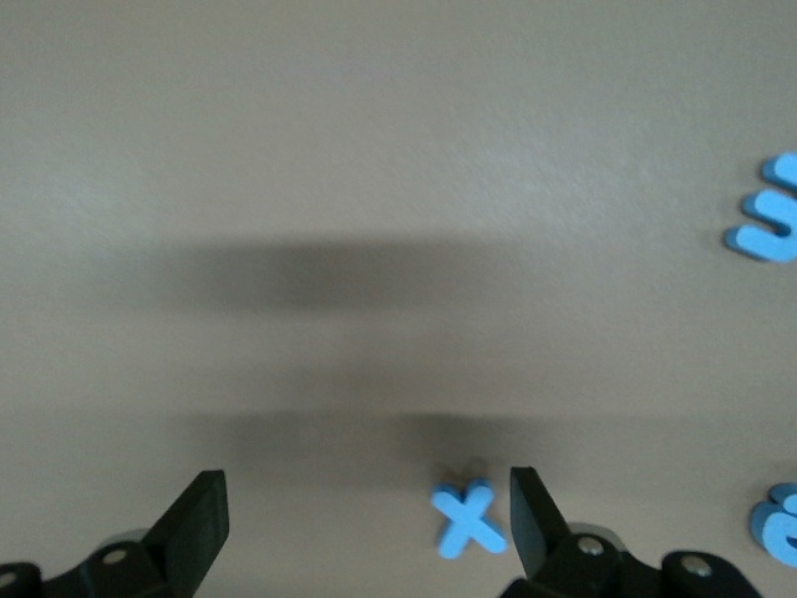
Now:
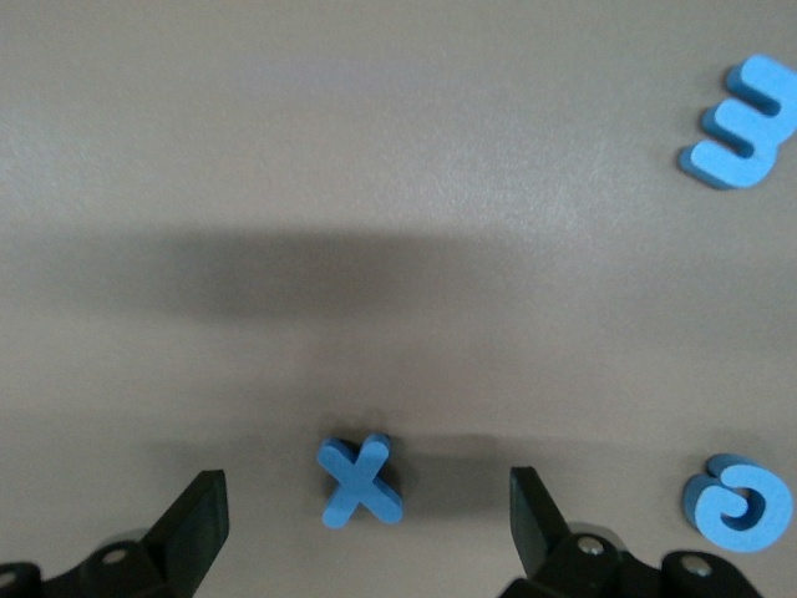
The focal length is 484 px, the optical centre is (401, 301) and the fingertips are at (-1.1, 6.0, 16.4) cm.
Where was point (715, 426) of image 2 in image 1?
[773, 459]
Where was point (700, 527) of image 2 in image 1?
[768, 548]
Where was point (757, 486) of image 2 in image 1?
out of view
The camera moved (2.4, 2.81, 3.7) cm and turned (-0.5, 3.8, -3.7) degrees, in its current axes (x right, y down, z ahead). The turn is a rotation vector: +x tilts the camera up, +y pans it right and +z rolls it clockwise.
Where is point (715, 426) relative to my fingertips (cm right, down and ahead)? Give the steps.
Same point in image 1: (773, 459)
Lens distortion: small
With the camera's turn undone = (773, 459) rotated by (0.5, -3.8, 3.7) degrees = (713, 469)
Parallax in y = 469 − 426 = 43 px
Pixels from centre = 469 − 301 = 168 px
Depth = (focal length × move down − pixels from centre × move ahead) / parallax = (484 × 2.81 − 168 × 3.7) / 43 = (1360.04 − 621.6) / 43 = 738.44 / 43 = 17.2 cm
Right of the camera ≈ 11.3 cm
Down from the camera ≈ 4.5 cm
From the fingertips = (right, down, depth) − fingertips = (11.3, 4.5, 17.2) − (-1.1, 6.0, 16.4) = (12.4, -1.5, 0.8) cm
If I closed now, would that point be between the fingertips? no
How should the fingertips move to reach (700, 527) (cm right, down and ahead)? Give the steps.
Same point in image 1: (768, 548)
Lens distortion: small
With the camera's turn undone = (768, 548) rotated by (0.5, -3.8, 3.7) degrees = (703, 553)
Parallax in y = 553 − 527 = 26 px
Pixels from centre = 553 − 301 = 252 px
Depth = (focal length × move down − pixels from centre × move ahead) / parallax = (484 × 2.81 − 252 × 3.7) / 26 = (1360.04 − 932.4) / 26 = 427.64 / 26 = 16.4 cm
Right of the camera ≈ 10.3 cm
Down from the camera ≈ 7.8 cm
From the fingertips = (right, down, depth) − fingertips = (10.3, 7.8, 16.4) − (-1.1, 6.0, 16.4) = (11.4, 1.8, 0.0) cm
If I closed now, would that point be between the fingertips? no
